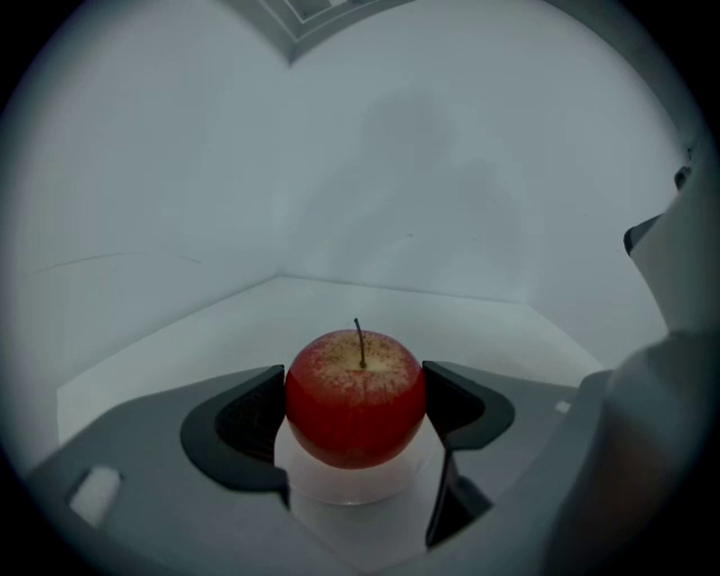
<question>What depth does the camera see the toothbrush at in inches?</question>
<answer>Not in view</answer>
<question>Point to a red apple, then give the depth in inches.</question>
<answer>(x=354, y=395), 2.7 inches</answer>
